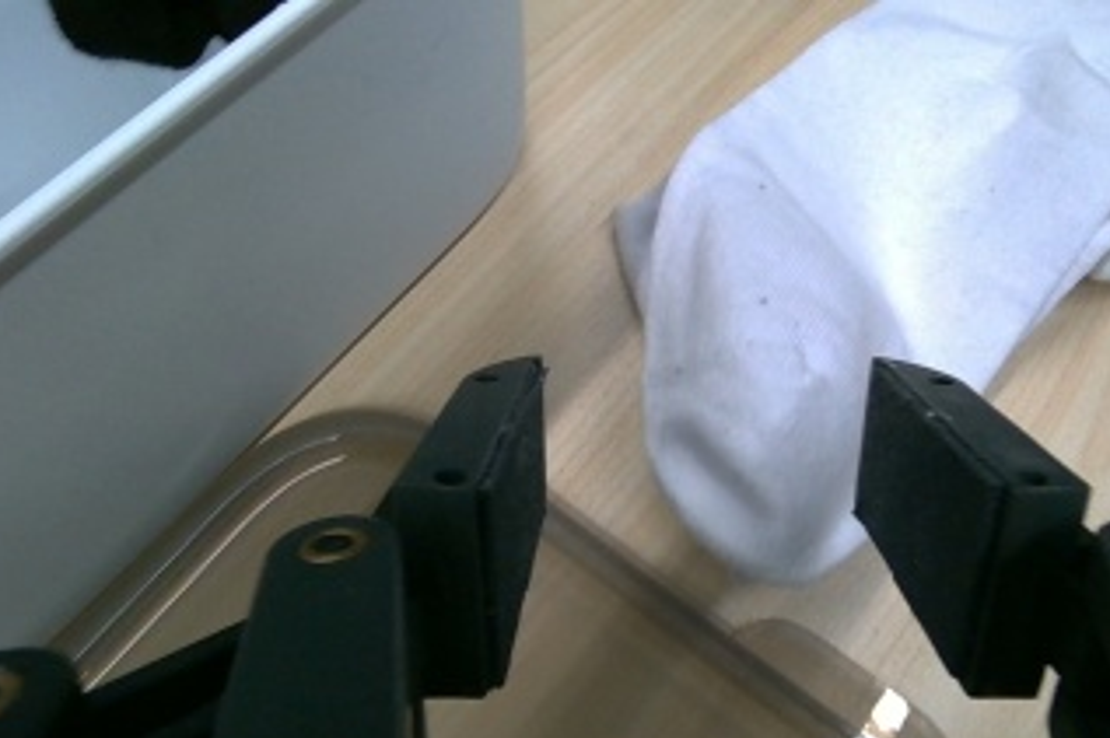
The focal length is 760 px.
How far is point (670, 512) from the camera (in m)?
0.15
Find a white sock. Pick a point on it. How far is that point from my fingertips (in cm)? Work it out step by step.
Where the fingertips would meet: pixel (721, 433), depth ≈ 11.2 cm
White sock: pixel (971, 162), depth ≈ 16.2 cm
Forward = object depth − fingertip depth = 16.2 − 11.2 = 5.0 cm
Right of the fingertips ≈ 5.8 cm
Down from the fingertips ≈ -5.7 cm
Distance = √(forward² + right² + down²) = √(5.0² + 5.8² + (-5.7)²) = 9.5 cm
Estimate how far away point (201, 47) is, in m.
0.11
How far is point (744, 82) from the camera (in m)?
0.19
